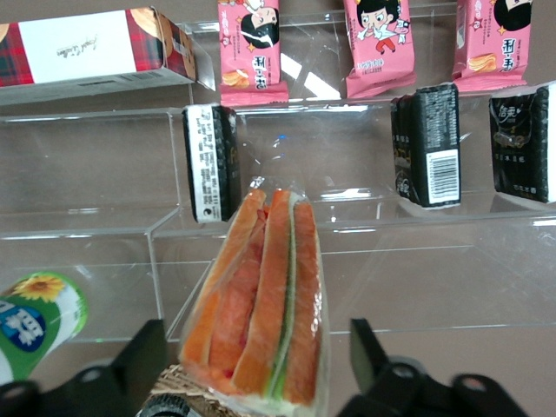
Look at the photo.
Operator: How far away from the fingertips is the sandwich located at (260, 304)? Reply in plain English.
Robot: Looks like 25mm.
